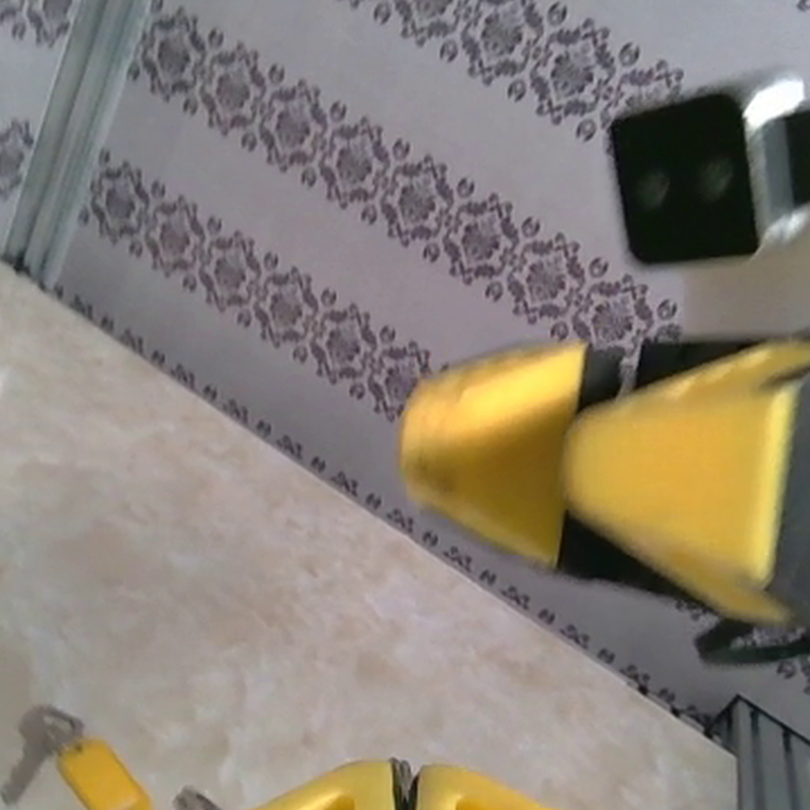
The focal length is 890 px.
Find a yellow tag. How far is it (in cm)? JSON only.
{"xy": [89, 766], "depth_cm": 37.1}
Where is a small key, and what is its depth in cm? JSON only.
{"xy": [43, 725], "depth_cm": 38.3}
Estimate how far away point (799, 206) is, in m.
0.211
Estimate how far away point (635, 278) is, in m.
0.659
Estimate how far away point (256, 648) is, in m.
0.492
